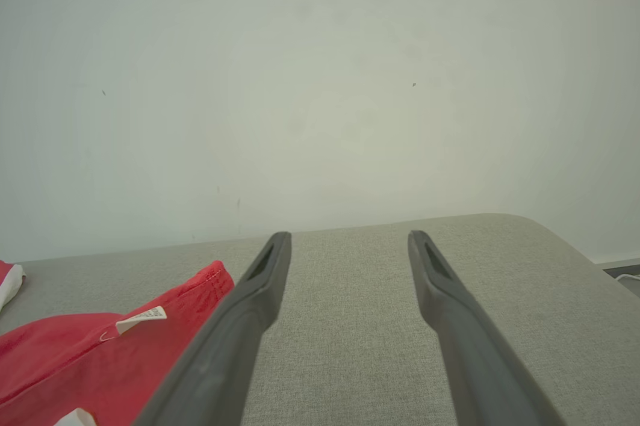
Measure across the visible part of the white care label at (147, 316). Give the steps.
True span ≈ 3.0 cm
Endpoints: (116, 328), (164, 311)
Span in pixels = √((164 - 116)² + (328 - 311)²) = 51 px
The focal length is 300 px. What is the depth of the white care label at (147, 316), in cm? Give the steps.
Distance = focal length × true span / span in pixels = 300 × 3.0 / 51 = 17.6 cm
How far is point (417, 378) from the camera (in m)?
0.23
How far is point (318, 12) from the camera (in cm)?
48.4
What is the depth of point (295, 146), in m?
0.57
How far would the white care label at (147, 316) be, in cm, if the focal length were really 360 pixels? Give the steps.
Distance = focal length × true span / span in pixels = 360 × 3.0 / 51 = 21.2 cm
